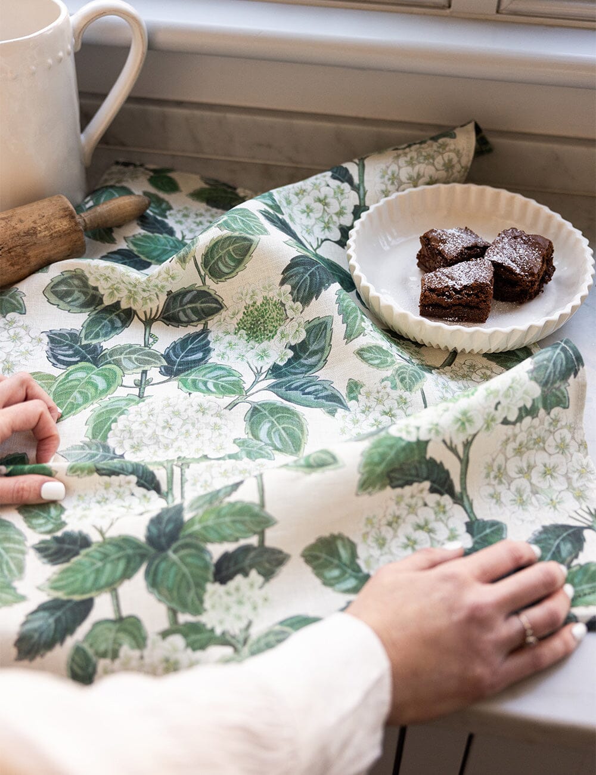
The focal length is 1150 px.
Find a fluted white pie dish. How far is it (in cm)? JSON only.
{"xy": [487, 217], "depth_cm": 98.2}
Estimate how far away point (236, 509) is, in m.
0.713
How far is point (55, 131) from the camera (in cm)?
92.8
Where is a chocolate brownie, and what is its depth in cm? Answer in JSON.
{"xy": [520, 265], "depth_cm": 87.7}
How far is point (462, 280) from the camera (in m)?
0.861
